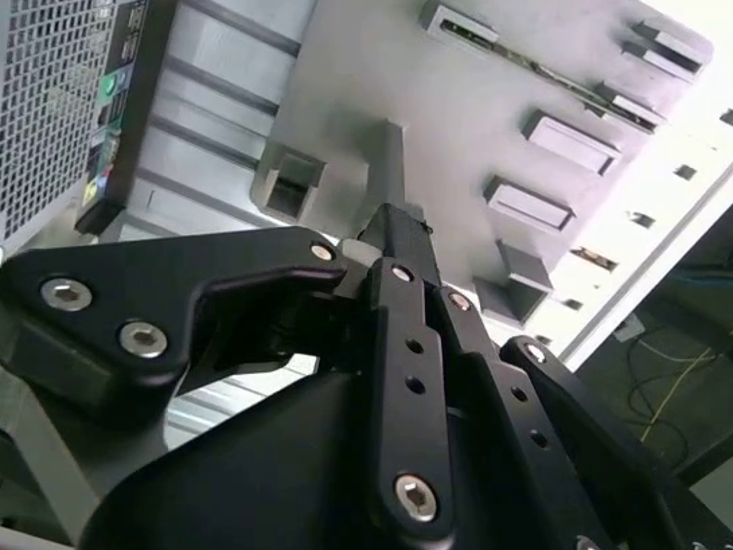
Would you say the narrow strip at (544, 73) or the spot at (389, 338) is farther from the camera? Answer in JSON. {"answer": "narrow strip at (544, 73)"}
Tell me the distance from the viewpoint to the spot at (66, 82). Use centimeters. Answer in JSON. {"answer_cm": 23.1}
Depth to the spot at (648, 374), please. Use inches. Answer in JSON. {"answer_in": 60.2}
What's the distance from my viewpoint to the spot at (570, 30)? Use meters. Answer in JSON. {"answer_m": 0.293}
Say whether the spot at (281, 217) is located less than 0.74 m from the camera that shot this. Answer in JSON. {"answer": true}
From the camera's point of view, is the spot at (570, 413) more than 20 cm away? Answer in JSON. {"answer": false}
